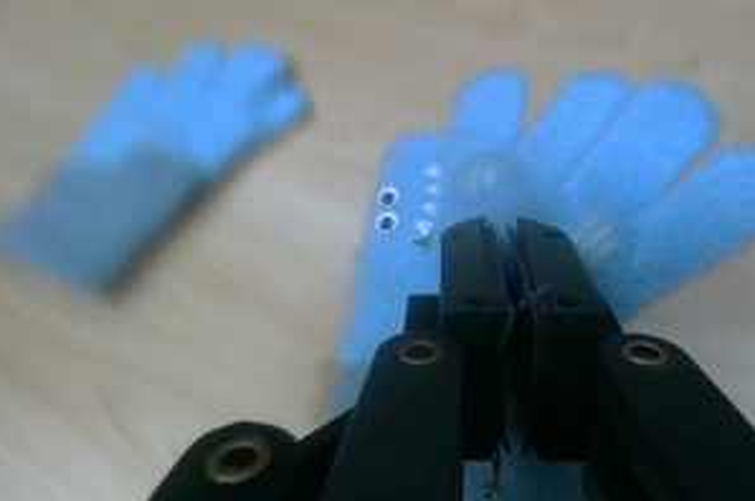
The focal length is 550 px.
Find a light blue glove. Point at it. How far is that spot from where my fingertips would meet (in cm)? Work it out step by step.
Where the fingertips would meet: at (488, 274), depth ≈ 11.2 cm
Light blue glove: at (191, 117), depth ≈ 22.7 cm
Ahead = object depth - fingertip depth = 22.7 - 11.2 = 11.5 cm
Right of the fingertips ≈ -11.4 cm
Down from the fingertips ≈ -5.8 cm
Distance = sqrt(ahead^2 + right^2 + down^2) = sqrt(11.5^2 + (-11.4)^2 + (-5.8)^2) = 17.2 cm
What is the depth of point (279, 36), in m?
0.26
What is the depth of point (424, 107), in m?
0.23
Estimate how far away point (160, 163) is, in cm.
21.2
